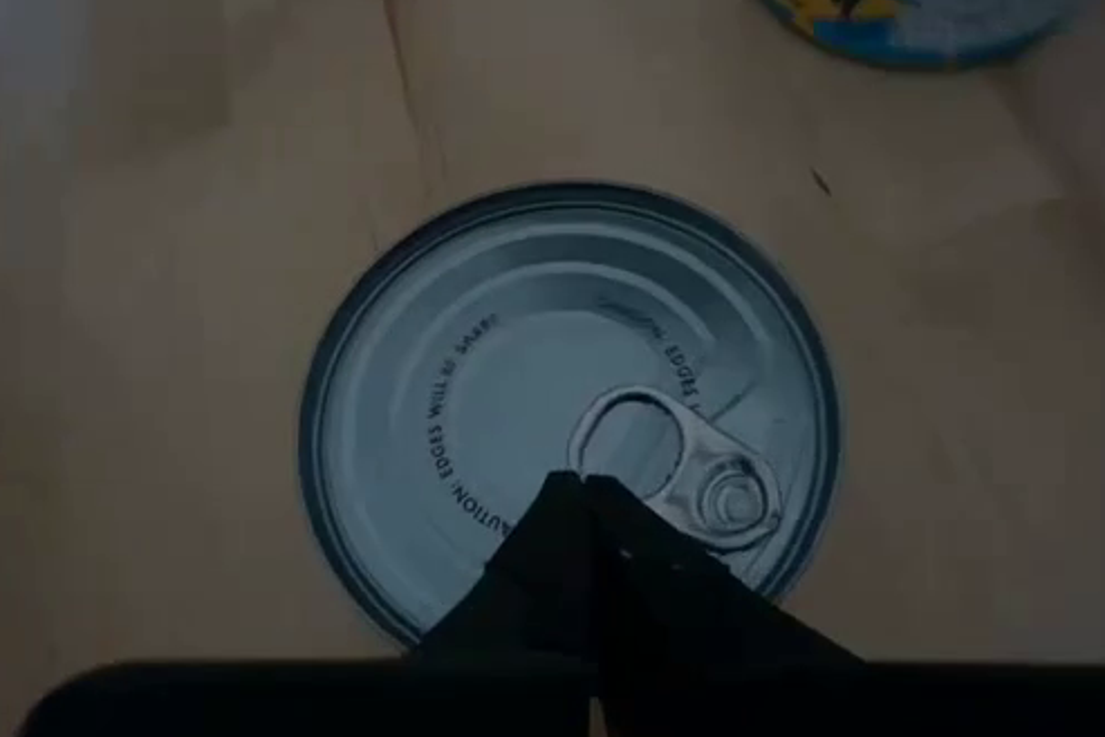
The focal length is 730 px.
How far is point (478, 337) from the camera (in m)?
0.138
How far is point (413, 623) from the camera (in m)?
0.121
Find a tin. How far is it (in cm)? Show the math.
Pixel: (926, 25)
Endpoints: (787, 24), (1061, 24)
Size in the image = 1061 - 787 = 274 px
Actual size ≈ 5.7 cm
Distance = focal length · actual size / size in the image = 730 · 5.7 / 274 = 15.2 cm
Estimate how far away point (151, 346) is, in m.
0.151
